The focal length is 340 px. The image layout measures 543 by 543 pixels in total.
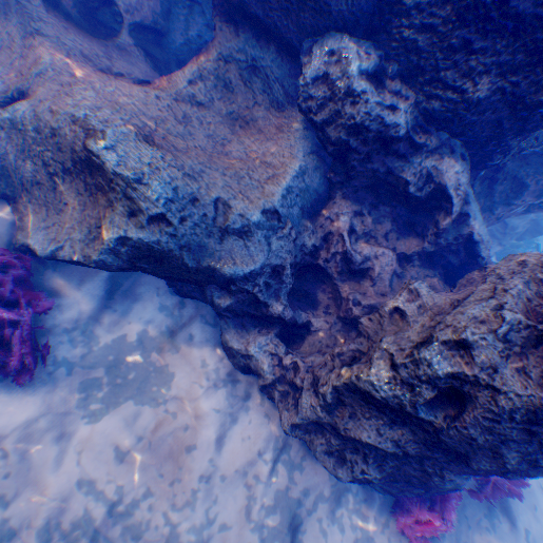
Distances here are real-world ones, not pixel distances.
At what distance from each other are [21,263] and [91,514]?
3089 mm

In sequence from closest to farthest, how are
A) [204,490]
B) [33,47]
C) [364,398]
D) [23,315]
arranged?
[364,398] < [204,490] < [23,315] < [33,47]

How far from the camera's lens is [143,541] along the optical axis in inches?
143

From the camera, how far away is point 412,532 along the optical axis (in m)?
4.41

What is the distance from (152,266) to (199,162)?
4.50 ft

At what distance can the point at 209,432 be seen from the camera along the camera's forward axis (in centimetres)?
428

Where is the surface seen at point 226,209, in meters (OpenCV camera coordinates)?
(-0.52, -0.73, 3.99)

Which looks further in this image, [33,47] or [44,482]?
[33,47]

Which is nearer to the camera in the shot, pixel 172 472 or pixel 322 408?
pixel 322 408

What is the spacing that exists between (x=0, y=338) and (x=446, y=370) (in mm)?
4865

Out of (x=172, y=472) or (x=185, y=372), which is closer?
(x=172, y=472)

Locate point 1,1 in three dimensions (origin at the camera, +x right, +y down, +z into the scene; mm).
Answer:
(-3627, -3643, 4839)

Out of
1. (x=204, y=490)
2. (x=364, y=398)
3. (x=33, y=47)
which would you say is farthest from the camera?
(x=33, y=47)

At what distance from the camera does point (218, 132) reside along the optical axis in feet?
15.5

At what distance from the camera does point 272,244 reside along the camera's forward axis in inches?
167

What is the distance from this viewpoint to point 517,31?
3.10 m

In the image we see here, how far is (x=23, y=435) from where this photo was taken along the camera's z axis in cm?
397

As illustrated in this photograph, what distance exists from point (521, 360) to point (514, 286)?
70cm

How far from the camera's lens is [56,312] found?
4605 mm

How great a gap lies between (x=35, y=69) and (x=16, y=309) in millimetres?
3120

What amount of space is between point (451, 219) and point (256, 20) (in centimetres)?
354

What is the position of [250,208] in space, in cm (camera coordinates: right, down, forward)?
(-24, -76, 408)

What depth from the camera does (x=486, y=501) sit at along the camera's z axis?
16.9ft
